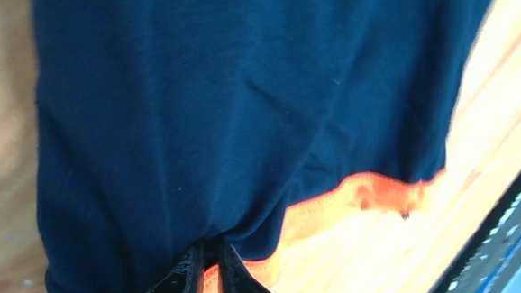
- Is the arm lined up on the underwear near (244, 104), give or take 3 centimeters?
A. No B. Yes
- A
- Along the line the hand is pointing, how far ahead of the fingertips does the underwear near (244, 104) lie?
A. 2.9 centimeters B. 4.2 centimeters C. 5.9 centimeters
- A
